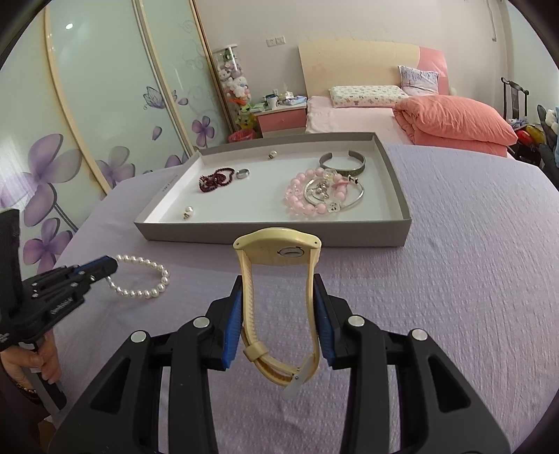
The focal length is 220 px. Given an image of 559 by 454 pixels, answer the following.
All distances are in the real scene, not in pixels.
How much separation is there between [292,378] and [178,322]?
5.18 inches

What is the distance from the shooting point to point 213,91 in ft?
5.819

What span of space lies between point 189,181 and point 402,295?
36.4cm

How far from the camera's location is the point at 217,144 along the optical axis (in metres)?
1.927

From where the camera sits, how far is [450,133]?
0.709 metres

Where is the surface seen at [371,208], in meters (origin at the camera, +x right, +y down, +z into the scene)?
(0.102, -0.020, 0.222)

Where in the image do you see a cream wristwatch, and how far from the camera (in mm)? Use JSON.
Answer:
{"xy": [280, 251], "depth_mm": 115}

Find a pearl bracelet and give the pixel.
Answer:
(140, 276)

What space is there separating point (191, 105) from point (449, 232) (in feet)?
6.197

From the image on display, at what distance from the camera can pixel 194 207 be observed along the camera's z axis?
29.8 centimetres

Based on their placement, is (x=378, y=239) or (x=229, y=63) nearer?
(x=378, y=239)

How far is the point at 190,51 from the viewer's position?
1.334 metres

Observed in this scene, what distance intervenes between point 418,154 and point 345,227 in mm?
243

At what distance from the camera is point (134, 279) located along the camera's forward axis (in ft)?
0.719

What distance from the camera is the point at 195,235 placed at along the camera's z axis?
228 millimetres

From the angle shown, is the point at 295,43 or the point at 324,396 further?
the point at 295,43

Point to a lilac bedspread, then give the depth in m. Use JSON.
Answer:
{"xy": [454, 279], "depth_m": 0.140}

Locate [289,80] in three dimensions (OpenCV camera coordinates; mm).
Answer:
(98, -1421, 1739)

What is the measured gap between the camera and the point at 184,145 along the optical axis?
1471 millimetres

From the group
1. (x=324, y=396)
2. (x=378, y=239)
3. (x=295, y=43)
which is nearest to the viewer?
(x=324, y=396)
